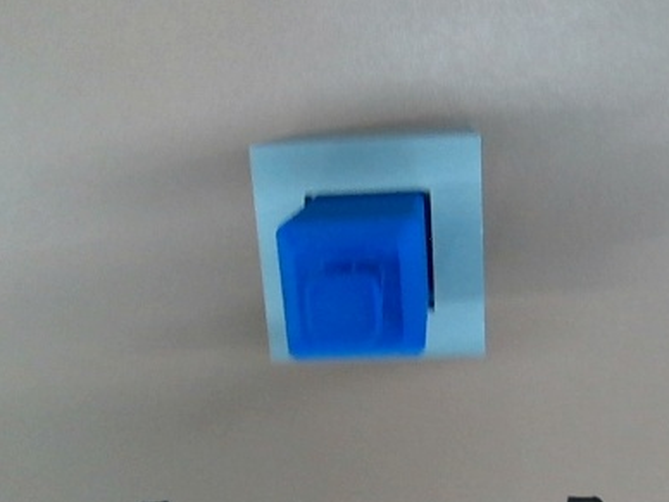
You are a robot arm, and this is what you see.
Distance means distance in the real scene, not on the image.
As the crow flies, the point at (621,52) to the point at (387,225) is 17.8 centimeters.
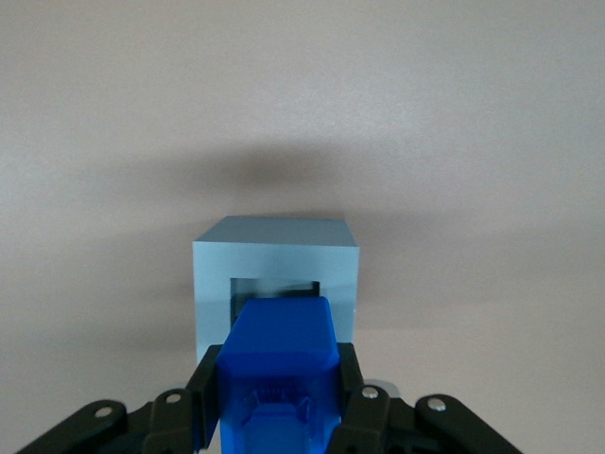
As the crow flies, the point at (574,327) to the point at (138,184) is 36.1 centimeters.
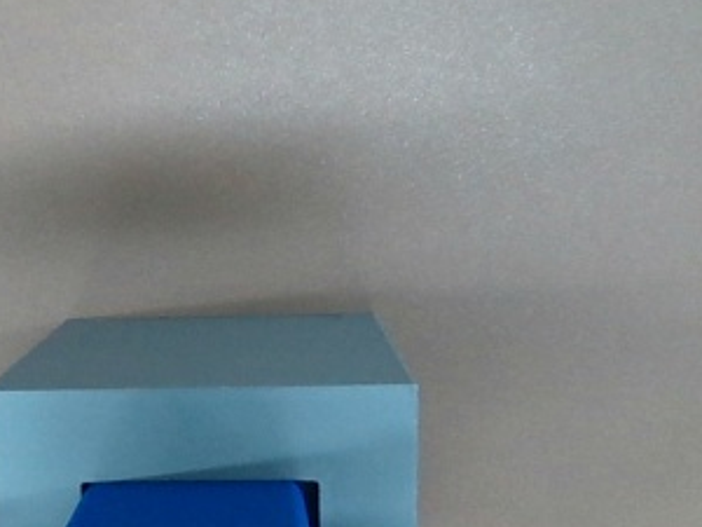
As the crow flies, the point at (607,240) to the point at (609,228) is 0.3 centimeters.
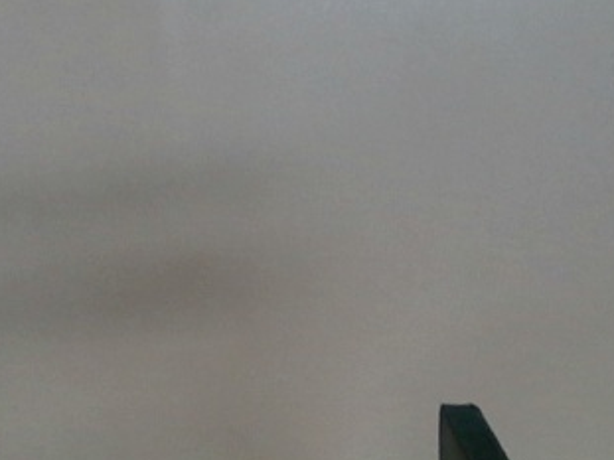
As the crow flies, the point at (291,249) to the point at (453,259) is 14.8 centimeters.
